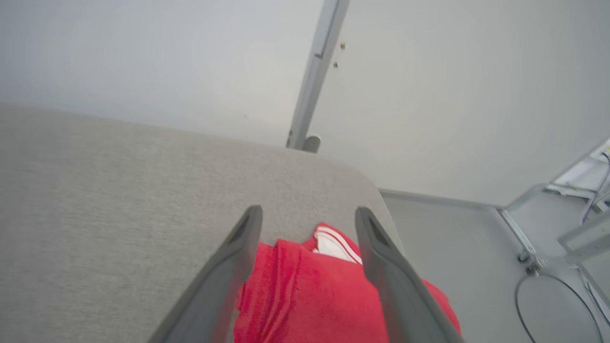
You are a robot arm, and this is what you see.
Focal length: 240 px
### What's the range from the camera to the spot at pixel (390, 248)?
8.2 cm

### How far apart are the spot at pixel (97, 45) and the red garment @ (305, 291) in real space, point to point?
49.1 cm

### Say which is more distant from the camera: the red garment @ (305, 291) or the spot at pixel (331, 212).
the spot at pixel (331, 212)

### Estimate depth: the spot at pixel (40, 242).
18.8 cm

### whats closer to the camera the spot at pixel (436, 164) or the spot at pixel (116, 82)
the spot at pixel (116, 82)

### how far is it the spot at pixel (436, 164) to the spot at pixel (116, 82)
91.6 cm

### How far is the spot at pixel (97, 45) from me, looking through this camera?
37.2 cm

